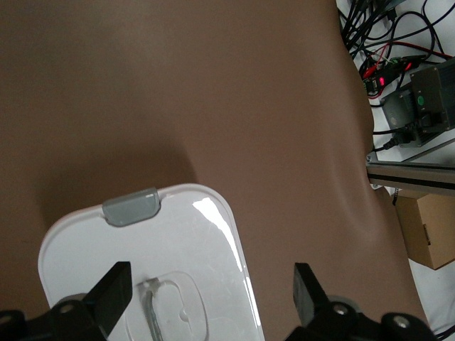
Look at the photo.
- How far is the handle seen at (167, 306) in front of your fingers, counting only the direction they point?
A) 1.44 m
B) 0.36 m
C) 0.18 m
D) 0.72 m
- C)
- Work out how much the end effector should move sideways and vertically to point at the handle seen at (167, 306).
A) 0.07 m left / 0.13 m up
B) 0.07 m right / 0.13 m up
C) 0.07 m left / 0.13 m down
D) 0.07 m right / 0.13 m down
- C)
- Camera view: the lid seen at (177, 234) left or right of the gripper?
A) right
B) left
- B)
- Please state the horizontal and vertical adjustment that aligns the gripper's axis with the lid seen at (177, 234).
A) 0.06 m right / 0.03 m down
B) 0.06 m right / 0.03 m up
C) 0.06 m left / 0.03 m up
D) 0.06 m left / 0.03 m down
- D)
